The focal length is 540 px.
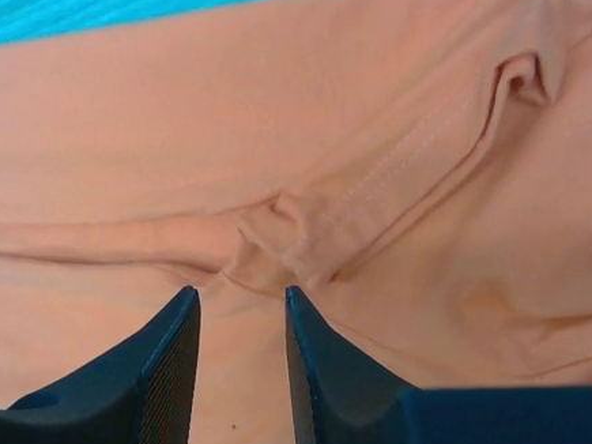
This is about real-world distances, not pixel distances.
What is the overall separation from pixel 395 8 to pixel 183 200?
0.127m

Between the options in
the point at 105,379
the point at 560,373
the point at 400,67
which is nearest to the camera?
the point at 105,379

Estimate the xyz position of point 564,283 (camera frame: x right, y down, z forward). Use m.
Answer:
(0.093, 0.022, 0.191)

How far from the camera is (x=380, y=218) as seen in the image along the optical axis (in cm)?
21.2

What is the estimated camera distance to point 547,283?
0.193m

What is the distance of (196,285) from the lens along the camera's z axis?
24.9cm

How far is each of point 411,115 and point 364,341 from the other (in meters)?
0.092

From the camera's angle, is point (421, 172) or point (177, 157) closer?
point (421, 172)

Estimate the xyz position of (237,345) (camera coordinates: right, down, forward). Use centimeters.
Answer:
(-2.7, 5.6, 24.4)

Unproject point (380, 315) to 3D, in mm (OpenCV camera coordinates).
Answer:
(34, 38, 218)

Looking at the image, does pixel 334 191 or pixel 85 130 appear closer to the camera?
pixel 334 191

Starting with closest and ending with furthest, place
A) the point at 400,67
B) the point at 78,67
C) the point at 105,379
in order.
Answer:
the point at 105,379 < the point at 400,67 < the point at 78,67

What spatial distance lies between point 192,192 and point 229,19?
0.081m

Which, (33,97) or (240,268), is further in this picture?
(33,97)

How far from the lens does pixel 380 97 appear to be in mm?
219

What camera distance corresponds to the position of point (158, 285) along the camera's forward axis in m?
0.259

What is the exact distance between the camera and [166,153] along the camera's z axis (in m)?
0.259

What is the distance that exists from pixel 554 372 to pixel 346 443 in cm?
17.8

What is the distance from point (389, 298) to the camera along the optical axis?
0.215 meters

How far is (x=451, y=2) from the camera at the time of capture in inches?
8.02

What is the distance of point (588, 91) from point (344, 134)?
8.8 cm

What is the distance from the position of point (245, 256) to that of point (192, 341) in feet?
0.337

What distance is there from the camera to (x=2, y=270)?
0.997 ft
